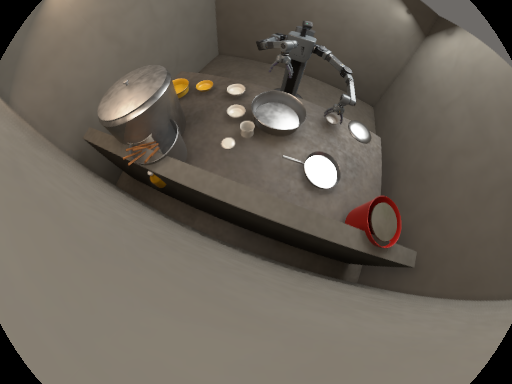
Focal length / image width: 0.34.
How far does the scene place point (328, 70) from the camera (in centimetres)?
257.0

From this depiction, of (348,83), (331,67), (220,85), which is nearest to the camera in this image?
(348,83)

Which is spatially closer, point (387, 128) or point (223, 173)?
point (223, 173)

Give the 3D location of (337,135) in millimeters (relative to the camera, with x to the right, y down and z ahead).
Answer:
(774, -537, 1464)

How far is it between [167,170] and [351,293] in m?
1.08

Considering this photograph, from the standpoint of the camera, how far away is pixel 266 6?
1.71 meters

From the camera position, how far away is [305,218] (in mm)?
927

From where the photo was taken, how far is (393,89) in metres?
2.05

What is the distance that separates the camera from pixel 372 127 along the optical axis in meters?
2.60

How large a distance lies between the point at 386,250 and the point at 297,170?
89.7cm

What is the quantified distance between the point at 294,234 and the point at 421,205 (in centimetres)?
145.1

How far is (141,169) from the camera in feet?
3.48

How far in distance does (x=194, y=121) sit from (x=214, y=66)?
7.857 feet

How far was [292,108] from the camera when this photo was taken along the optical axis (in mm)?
1498

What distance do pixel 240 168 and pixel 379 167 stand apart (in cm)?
134.3

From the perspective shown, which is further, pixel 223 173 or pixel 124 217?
pixel 223 173

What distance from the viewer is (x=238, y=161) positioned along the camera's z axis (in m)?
1.30

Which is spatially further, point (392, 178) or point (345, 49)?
point (345, 49)

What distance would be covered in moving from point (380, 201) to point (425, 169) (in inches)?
39.83

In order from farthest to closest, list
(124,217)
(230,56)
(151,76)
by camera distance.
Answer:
(230,56), (151,76), (124,217)

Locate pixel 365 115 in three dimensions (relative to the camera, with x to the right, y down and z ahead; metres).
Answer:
(2.135, -1.492, 2.685)

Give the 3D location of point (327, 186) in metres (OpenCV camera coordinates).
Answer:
(0.563, -0.043, 1.286)

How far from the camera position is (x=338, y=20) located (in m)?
1.55
